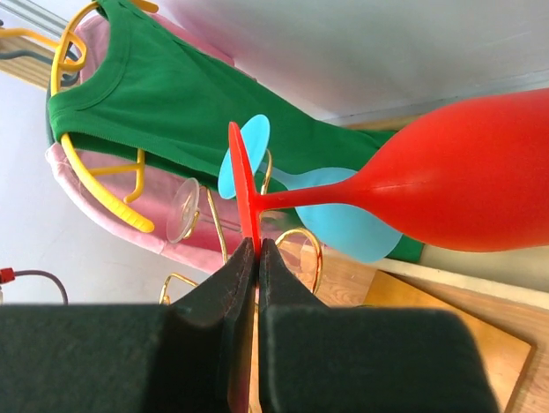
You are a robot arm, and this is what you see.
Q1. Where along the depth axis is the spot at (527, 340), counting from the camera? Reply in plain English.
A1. The spot at (527, 340) sits about 370 millimeters away.

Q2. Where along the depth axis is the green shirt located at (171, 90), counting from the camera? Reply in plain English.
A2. The green shirt located at (171, 90) sits about 392 millimeters away.

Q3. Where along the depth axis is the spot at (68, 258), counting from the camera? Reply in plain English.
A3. The spot at (68, 258) sits about 774 millimeters away.

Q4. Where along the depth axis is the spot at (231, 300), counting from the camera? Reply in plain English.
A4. The spot at (231, 300) sits about 82 millimeters away.

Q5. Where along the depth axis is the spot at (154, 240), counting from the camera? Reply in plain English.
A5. The spot at (154, 240) sits about 362 millimeters away.

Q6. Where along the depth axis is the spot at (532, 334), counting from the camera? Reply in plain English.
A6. The spot at (532, 334) sits about 369 millimeters away.

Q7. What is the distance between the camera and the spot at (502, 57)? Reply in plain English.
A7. Estimated at 434 millimeters.

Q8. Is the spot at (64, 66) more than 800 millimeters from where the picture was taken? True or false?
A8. False

